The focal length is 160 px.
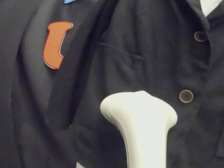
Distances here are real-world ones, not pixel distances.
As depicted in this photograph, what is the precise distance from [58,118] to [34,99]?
59.9 centimetres

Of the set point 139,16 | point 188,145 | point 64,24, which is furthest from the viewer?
point 64,24

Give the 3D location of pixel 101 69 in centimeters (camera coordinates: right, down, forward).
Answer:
(-1.7, -2.7, 25.4)

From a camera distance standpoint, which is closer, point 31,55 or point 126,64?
point 126,64

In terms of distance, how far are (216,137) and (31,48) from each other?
89.1cm

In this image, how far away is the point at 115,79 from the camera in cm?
24.8

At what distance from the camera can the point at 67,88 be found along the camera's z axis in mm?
275

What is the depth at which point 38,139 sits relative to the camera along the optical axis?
831 millimetres

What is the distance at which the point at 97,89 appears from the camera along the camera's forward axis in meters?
0.253

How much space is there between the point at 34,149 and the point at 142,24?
3.173 ft

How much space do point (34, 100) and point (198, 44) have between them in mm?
801

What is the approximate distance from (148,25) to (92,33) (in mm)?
97

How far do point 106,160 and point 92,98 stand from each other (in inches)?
4.81

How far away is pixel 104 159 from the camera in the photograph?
24.1 centimetres

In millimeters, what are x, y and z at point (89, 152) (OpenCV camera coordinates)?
(-43, 131, 249)

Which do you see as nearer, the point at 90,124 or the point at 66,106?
the point at 90,124

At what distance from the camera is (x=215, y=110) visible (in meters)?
0.223

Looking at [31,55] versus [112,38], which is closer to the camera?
[112,38]

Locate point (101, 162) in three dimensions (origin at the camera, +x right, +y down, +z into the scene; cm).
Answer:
(-2.4, 15.0, 24.3)

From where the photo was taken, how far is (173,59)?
239 millimetres

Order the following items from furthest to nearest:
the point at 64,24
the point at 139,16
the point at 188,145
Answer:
the point at 64,24, the point at 139,16, the point at 188,145

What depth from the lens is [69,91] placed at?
0.902 ft

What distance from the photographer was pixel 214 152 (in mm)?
211
